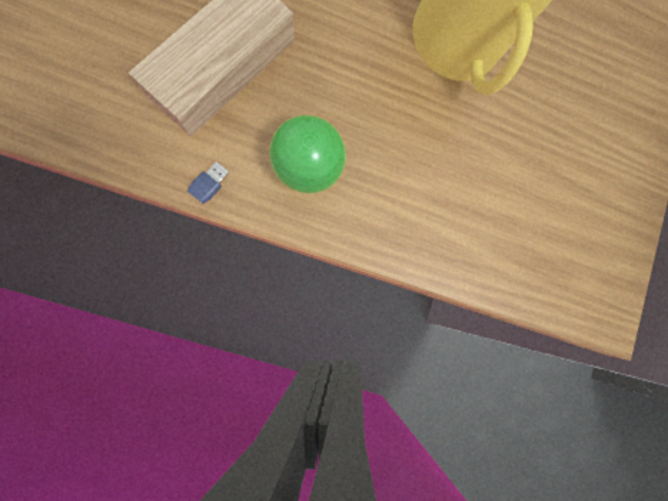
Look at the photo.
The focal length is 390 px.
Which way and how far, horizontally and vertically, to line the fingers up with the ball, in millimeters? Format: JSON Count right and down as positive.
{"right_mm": -32, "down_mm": -88}
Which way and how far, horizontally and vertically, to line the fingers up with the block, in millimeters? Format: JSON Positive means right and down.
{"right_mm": -102, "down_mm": -159}
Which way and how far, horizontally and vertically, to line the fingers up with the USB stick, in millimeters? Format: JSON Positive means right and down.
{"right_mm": -114, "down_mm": -69}
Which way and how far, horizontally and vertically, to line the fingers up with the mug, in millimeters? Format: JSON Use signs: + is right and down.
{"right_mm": 89, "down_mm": -178}
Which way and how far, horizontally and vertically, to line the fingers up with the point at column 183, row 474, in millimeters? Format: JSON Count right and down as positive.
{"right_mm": -183, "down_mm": 221}
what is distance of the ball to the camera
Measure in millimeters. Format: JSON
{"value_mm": 264}
